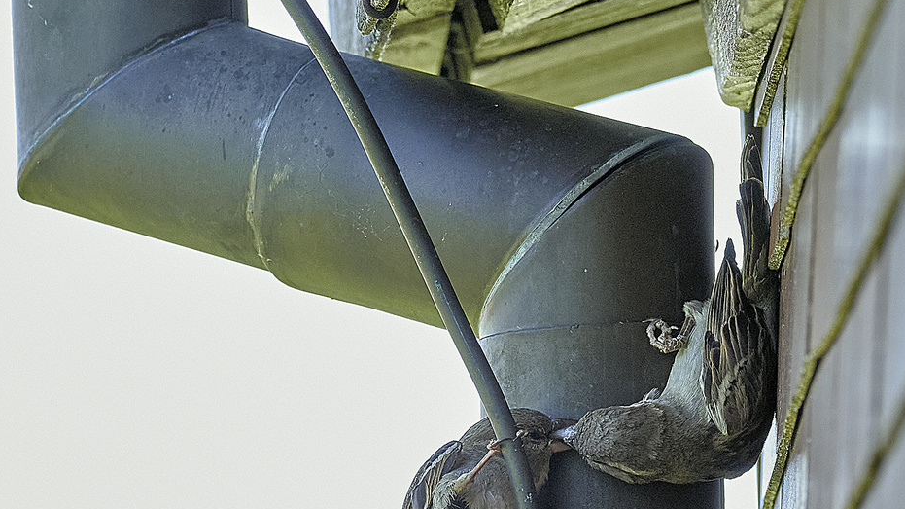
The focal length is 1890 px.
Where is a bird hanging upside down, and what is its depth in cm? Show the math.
Pixel: (703, 371)
Edge pixels: (649, 481), (756, 147)
Apparent span = sqrt((756 - 649)**2 + (481 - 147)**2) = 351 px
Actual span ~ 12.6 cm
Depth = focal length * actual span / apparent span = 1890 * 12.6 / 351 = 67.8 cm
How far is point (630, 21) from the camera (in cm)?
86.3
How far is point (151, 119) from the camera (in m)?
0.732
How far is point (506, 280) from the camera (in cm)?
71.4
